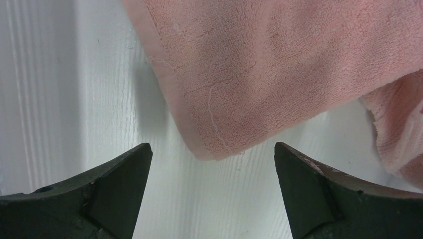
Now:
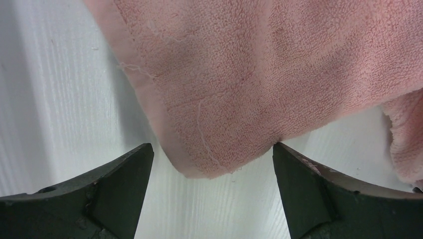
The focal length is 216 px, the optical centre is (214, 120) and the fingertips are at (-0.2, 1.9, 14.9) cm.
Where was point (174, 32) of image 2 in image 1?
[194, 32]
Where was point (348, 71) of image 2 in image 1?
[332, 68]
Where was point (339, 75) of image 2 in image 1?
[325, 71]
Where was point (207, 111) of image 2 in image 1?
[216, 95]
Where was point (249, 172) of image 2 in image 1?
[252, 160]
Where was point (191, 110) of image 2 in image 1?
[203, 95]
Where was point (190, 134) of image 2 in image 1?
[202, 115]
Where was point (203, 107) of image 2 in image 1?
[213, 92]
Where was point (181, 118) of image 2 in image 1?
[195, 101]
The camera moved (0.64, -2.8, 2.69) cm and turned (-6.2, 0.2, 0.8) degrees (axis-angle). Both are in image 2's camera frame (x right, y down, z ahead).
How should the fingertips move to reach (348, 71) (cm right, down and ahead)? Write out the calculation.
Match in image 1: (332, 68)
Lens distortion: small
Corrected for the turn = (332, 68) rotated by (6.2, -0.2, -0.8) degrees = (334, 41)
Disparity in y = 41 − 71 = -30 px
Pixels from centre = 41 − 120 = -79 px
Depth = (focal length × move down − pixels from centre × move ahead) ÷ disparity = (216 × (-2.8) − (-79) × 2.69) ÷ (-30) = (-604.8 − (-212.51)) ÷ (-30) = -392.29 ÷ (-30) = 13.1 cm
Right of the camera = (x − centre x) × depth ÷ focal length = (348 − 214) × 13.1 ÷ 216 = 8.1 cm
Down from the camera = (y − centre y) × depth ÷ focal length = (71 − 120) × 13.1 ÷ 216 = -3.0 cm
From the fingertips = (right, down, depth) − fingertips = (8.1, -3.0, 13.1) − (-0.2, 1.9, 14.9) = (8.3, -4.9, -1.8) cm
Is that point where the fingertips would close? no
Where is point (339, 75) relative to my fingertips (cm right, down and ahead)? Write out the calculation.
Match in image 1: (325, 71)
Lens distortion: small
Corrected for the turn = (325, 71) rotated by (6.2, -0.2, -0.8) degrees = (327, 44)
Disparity in y = 44 − 75 = -31 px
Pixels from centre = 44 − 120 = -76 px
Depth = (focal length × move down − pixels from centre × move ahead) ÷ disparity = (216 × (-2.8) − (-76) × 2.69) ÷ (-31) = (-604.8 − (-204.44)) ÷ (-31) = -400.36 ÷ (-31) = 12.9 cm
Right of the camera = (x − centre x) × depth ÷ focal length = (339 − 214) × 12.9 ÷ 216 = 7.5 cm
Down from the camera = (y − centre y) × depth ÷ focal length = (75 − 120) × 12.9 ÷ 216 = -2.7 cm
From the fingertips = (right, down, depth) − fingertips = (7.5, -2.7, 12.9) − (-0.2, 1.9, 14.9) = (7.7, -4.6, -2.0) cm
Is that point where the fingertips would close? no
